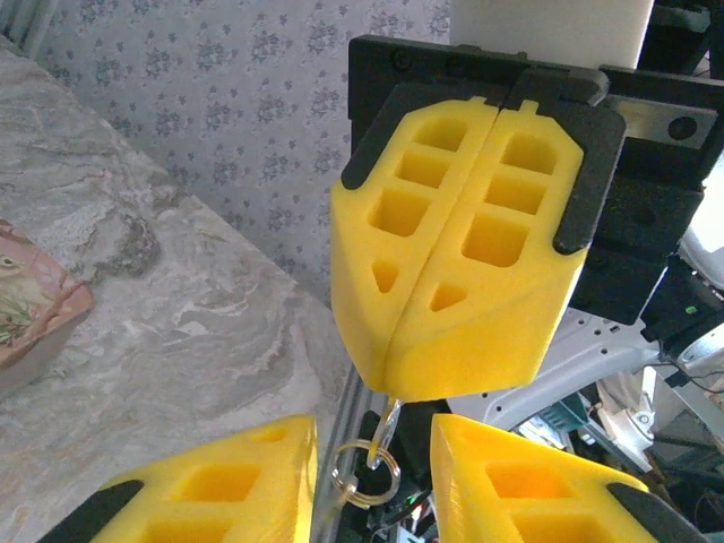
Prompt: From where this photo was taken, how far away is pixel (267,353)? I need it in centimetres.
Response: Roughly 54.9 cm.

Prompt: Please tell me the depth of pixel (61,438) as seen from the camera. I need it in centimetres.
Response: Estimated at 33.0 cm.

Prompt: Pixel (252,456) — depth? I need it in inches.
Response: It's about 2.8 in away.

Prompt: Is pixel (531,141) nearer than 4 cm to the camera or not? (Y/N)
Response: N

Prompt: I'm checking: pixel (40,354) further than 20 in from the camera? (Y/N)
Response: N

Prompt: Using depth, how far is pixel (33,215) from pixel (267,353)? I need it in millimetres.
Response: It's about 288 mm.

